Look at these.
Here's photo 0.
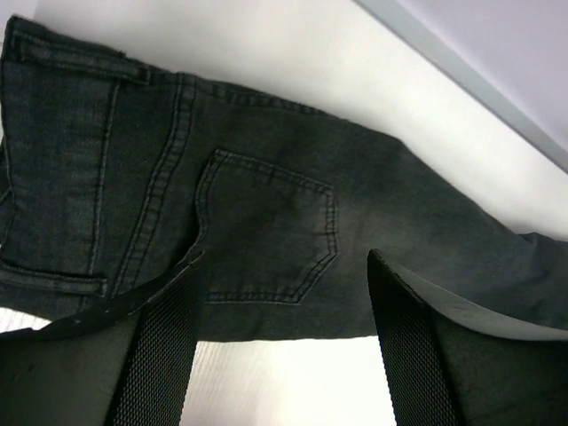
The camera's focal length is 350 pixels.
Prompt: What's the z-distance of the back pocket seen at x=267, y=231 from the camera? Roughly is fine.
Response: 0.30 m

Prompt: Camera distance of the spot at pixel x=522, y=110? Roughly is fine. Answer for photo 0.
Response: 0.43 m

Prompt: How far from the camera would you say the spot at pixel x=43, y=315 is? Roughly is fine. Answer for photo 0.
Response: 0.23 m

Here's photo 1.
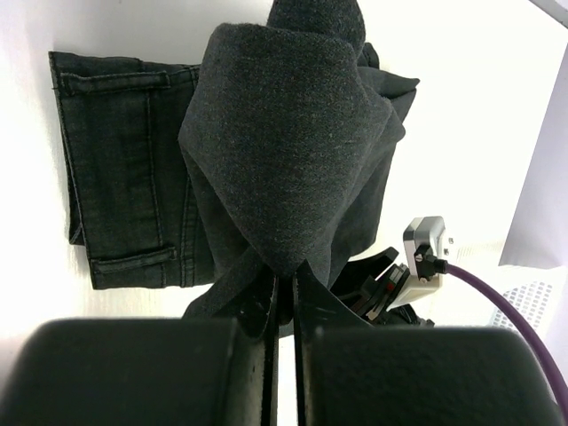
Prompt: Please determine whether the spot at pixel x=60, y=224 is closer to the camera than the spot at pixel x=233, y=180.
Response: No

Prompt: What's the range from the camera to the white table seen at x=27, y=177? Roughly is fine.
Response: 0.24 m

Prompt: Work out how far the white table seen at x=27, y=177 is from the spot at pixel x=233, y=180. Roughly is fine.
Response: 0.20 m

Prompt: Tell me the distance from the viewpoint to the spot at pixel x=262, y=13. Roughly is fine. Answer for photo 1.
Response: 0.30 m

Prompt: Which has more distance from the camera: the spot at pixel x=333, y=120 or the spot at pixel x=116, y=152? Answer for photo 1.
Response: The spot at pixel x=116, y=152

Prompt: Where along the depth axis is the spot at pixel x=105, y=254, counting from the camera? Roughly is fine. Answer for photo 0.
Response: 0.22 m

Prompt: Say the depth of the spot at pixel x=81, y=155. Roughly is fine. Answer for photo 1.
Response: 0.23 m

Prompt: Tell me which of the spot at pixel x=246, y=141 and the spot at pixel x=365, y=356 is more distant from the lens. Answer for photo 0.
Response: The spot at pixel x=365, y=356

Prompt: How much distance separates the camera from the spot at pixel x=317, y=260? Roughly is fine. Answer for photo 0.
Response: 0.32 m

